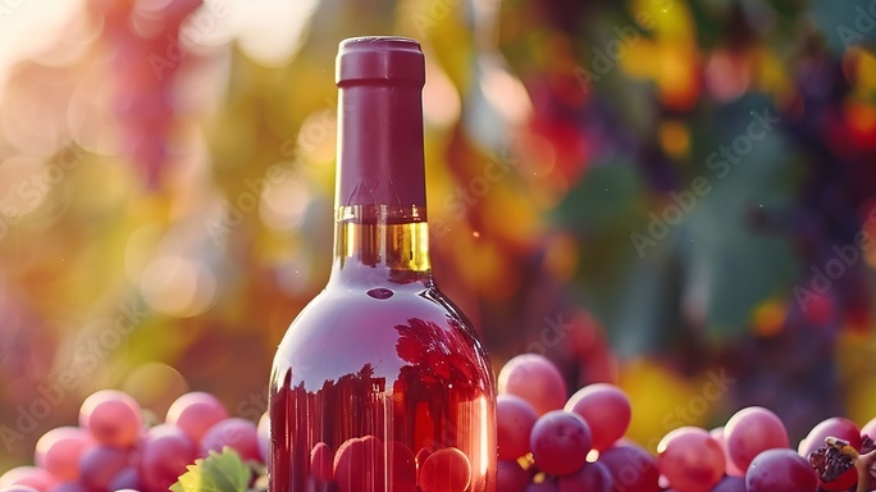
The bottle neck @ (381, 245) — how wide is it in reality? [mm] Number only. 31
